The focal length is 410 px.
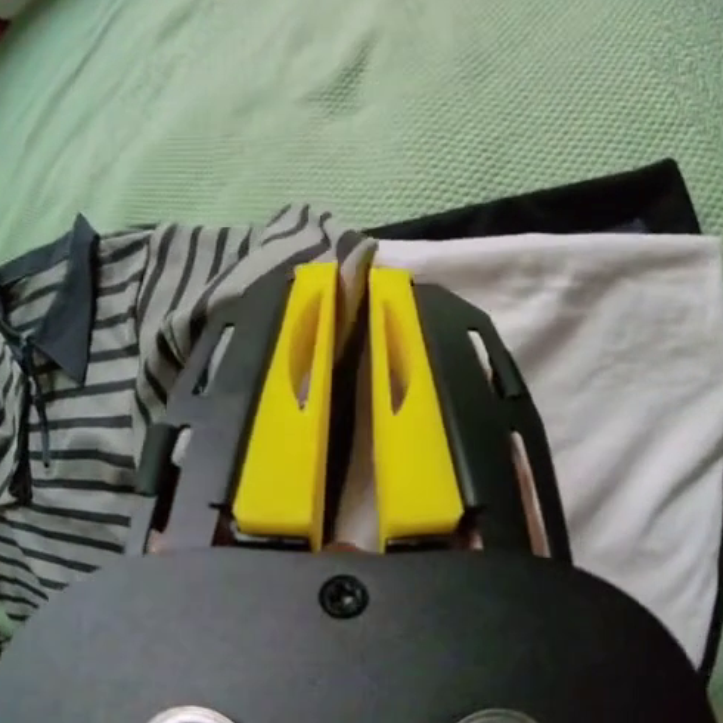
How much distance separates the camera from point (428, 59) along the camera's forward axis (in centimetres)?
31.6

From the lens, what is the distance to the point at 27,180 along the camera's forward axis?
1.819ft

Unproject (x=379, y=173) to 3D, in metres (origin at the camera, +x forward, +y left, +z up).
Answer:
(0.324, -0.016, 0.159)

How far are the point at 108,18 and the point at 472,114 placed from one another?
84.6cm

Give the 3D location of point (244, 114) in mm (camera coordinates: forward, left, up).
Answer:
(384, 131, 266)

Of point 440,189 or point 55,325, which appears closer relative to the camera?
point 440,189

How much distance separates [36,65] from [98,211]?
0.731 metres

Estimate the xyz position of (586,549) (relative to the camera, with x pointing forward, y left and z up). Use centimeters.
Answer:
(20.2, -12.4, -11.0)

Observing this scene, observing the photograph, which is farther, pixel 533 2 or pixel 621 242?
pixel 533 2

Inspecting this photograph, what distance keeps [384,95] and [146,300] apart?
1.009 ft

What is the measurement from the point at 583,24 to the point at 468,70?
0.128 m

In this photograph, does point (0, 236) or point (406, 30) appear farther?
point (0, 236)

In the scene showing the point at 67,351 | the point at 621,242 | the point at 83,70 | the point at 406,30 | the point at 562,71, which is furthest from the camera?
the point at 83,70

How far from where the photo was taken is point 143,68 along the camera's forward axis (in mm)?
477

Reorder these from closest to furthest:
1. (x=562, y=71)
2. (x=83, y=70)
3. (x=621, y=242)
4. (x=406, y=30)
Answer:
(x=621, y=242) < (x=562, y=71) < (x=406, y=30) < (x=83, y=70)

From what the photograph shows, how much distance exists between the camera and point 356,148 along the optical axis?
1.094 ft

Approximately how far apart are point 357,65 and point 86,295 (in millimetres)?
407

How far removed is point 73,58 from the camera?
58.4cm

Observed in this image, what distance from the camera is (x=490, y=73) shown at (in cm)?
29.5

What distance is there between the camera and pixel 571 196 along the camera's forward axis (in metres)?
0.241

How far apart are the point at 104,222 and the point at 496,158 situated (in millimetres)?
469

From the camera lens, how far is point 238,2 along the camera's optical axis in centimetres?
41.8

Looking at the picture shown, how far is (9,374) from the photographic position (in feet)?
1.569
